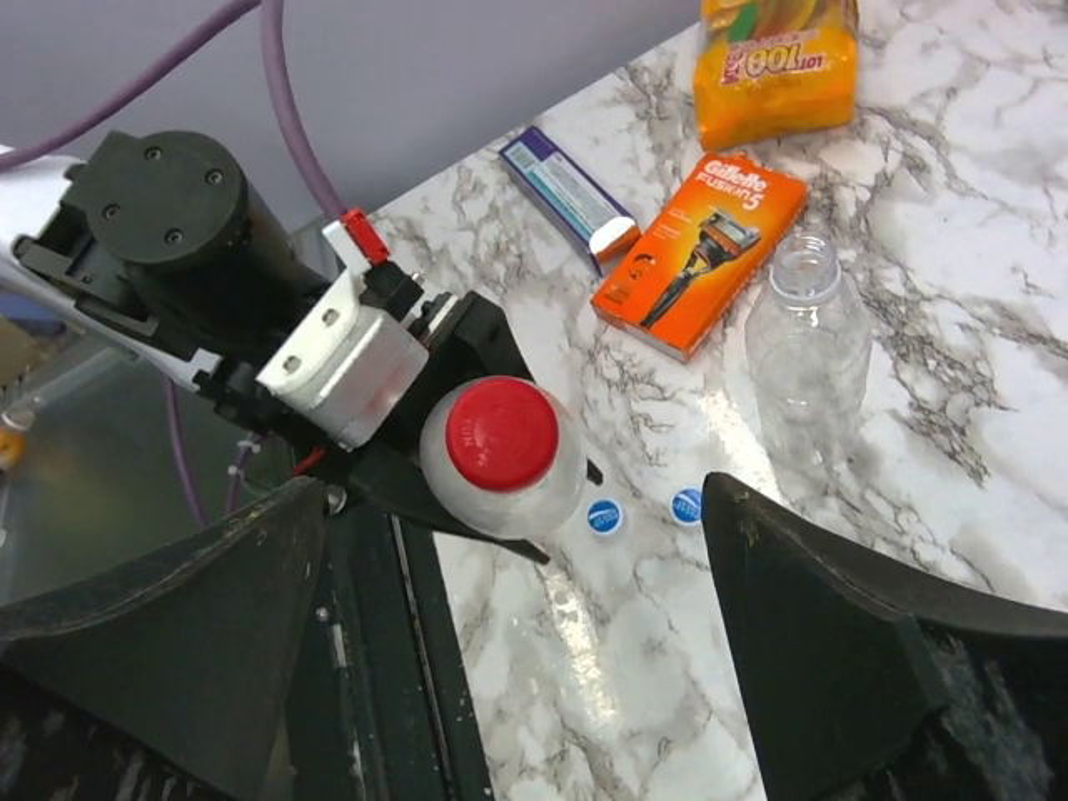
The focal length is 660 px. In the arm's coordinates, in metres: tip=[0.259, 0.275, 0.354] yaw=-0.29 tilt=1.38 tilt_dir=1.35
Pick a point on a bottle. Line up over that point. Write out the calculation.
Bottle: pixel (810, 324)
Spot straight below the gripper: (714, 663)
Offset right in the picture ≈ 0.087 m
Offset up in the picture ≈ 0.127 m
Picture right, in the arm's axes = (cos(yaw), sin(yaw)) = (cos(-0.29), sin(-0.29)) = (0.958, -0.286)
Picture up, in the arm's axes = (-sin(yaw), cos(yaw)) = (0.286, 0.958)
Move = offset right × picture right + offset up × picture up = 0.087 × (0.958, -0.286) + 0.127 × (0.286, 0.958) = (0.120, 0.097) m
New position = tip + move = (0.259, 0.275) + (0.120, 0.097) = (0.379, 0.372) m
Distance to move = √(0.120² + 0.097²) = 0.154 m
Lined up before the move (within 0.02 m)? 0.154 ≥ 0.02, so no
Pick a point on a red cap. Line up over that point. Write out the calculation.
Red cap: pixel (503, 429)
Spot straight below the gripper: (714, 663)
Offset right in the picture ≈ -0.010 m
Offset up in the picture ≈ 0.025 m
Picture right, in the arm's axes = (cos(yaw), sin(yaw)) = (cos(-0.29), sin(-0.29)) = (0.958, -0.286)
Picture up, in the arm's axes = (-sin(yaw), cos(yaw)) = (0.286, 0.958)
Move = offset right × picture right + offset up × picture up = -0.010 × (0.958, -0.286) + 0.025 × (0.286, 0.958) = (-0.002, 0.027) m
New position = tip + move = (0.259, 0.275) + (-0.002, 0.027) = (0.257, 0.302) m
Distance to move = √((-0.002)² + 0.027²) = 0.027 m
Lined up before the move (within 0.02 m)? 0.027 ≥ 0.02, so no
